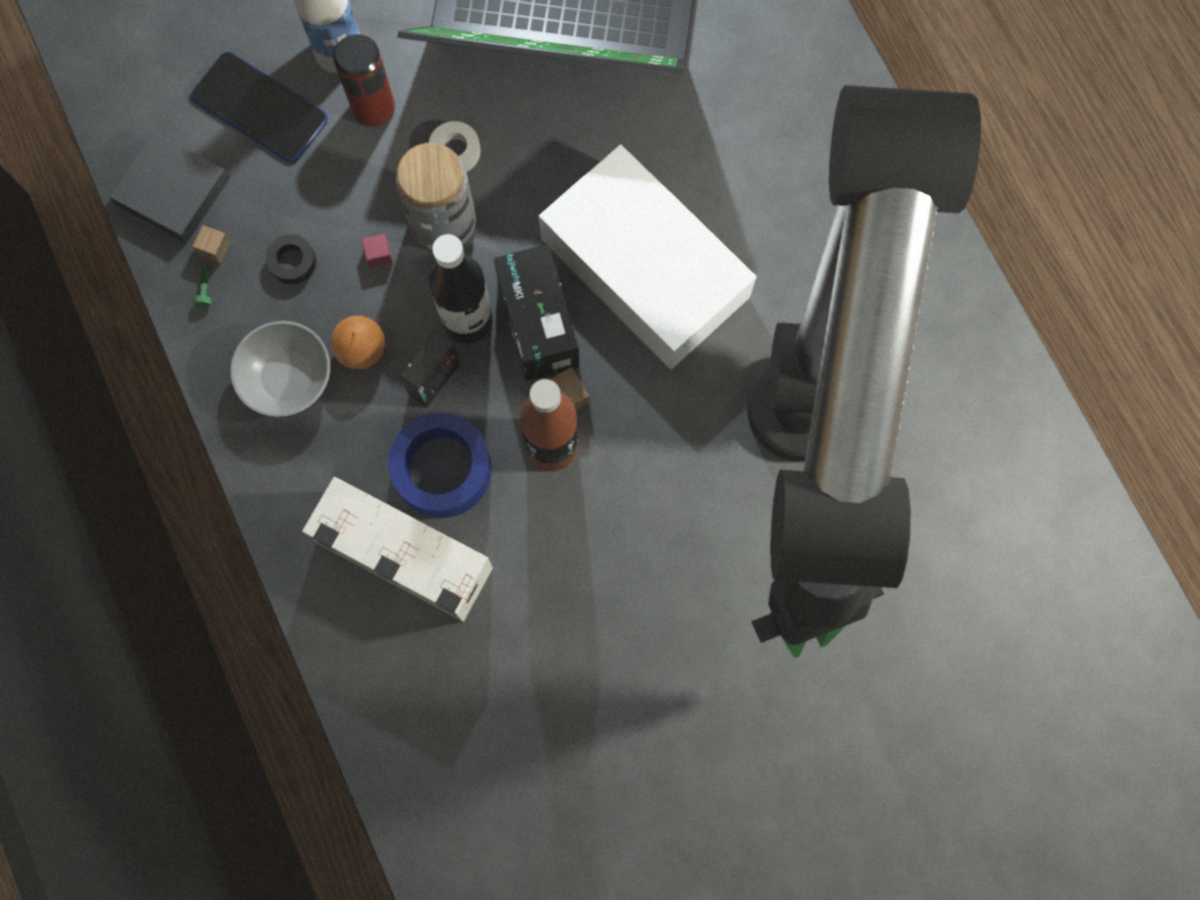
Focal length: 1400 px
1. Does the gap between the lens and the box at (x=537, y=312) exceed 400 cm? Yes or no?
No.
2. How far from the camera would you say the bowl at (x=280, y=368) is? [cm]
163 cm.
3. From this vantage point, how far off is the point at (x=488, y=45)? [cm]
154 cm.
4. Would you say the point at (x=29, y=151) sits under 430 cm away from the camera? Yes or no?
Yes.
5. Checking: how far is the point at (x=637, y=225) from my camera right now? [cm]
160 cm.
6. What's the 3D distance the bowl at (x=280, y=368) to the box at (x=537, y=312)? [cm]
31 cm.
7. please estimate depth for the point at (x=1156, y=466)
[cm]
224 cm.
